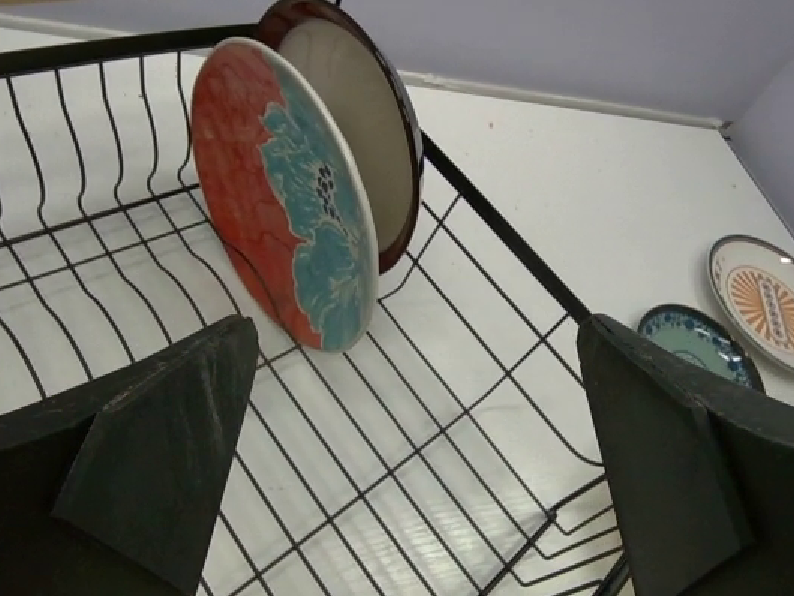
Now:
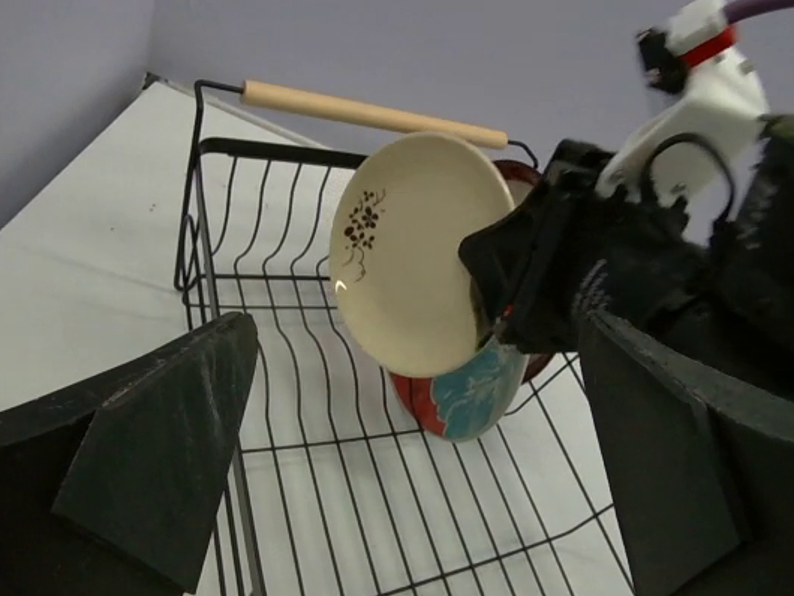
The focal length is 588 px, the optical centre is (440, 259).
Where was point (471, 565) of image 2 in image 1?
[388, 471]
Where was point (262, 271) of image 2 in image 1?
[42, 224]
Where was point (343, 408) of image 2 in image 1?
hidden
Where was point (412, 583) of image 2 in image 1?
[328, 516]
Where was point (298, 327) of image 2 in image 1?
[110, 278]
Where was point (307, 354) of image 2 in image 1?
[129, 307]
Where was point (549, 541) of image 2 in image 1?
[466, 412]
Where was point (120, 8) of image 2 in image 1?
out of view
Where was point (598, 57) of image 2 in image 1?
out of view
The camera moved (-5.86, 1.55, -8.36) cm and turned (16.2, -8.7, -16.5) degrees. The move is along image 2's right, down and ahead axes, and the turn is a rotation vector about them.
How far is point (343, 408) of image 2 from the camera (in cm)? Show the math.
Same point in image 1: hidden, so can't triangulate
Estimated depth ≈ 49.4 cm
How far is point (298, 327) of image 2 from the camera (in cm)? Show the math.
Same point in image 1: (110, 278)
Lens distortion: small
With the camera's turn undone = (110, 278) rotated by (-16.2, 8.7, 16.5) degrees = (196, 360)
Parallax in x = 196 - 298 = -102 px
Pixels from centre = 196 - 440 = -244 px
Depth = (focal length × move right - pixels from centre × move ahead) / parallax = (588 × (-5.86) - (-244) × (-8.36)) / (-102) = (-3445.68 - 2039.84) / (-102) = -5485.52 / (-102) = 53.8 cm
